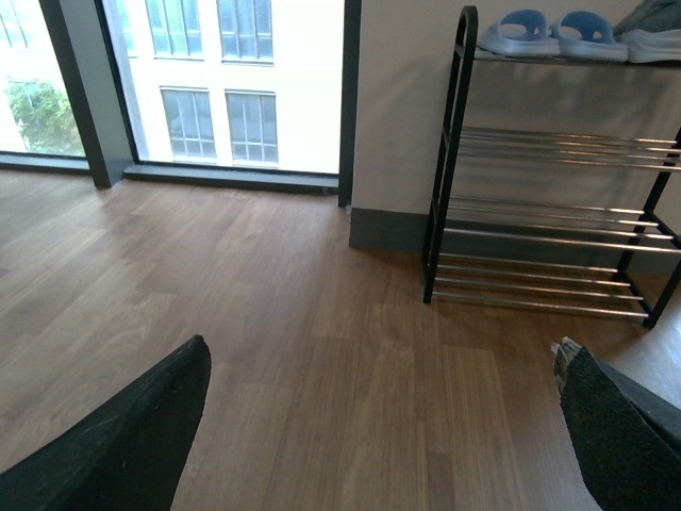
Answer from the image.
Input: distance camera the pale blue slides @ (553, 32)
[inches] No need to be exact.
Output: 29 inches
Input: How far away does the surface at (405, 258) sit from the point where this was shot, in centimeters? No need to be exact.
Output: 114 centimeters
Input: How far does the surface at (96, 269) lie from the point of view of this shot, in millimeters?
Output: 1078 millimeters
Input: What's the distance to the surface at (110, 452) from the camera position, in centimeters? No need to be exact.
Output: 6 centimeters
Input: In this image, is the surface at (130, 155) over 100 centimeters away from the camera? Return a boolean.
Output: true
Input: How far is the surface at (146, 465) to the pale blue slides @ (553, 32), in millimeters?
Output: 879 millimeters
